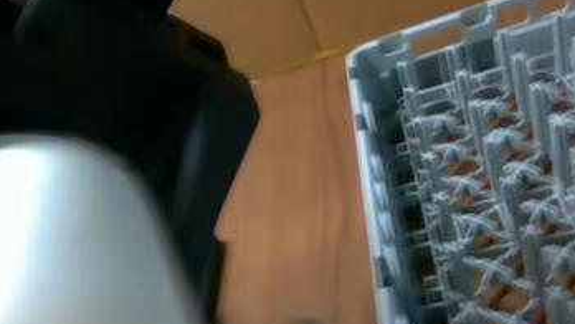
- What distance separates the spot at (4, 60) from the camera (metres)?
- About 0.132 m.
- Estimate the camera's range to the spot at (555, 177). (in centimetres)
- About 51.5 cm.
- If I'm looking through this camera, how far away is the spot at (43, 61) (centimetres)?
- About 13.6 cm.
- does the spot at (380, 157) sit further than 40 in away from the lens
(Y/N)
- N.
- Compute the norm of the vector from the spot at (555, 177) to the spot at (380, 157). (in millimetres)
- About 156 mm.
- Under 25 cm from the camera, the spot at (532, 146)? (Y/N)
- N.
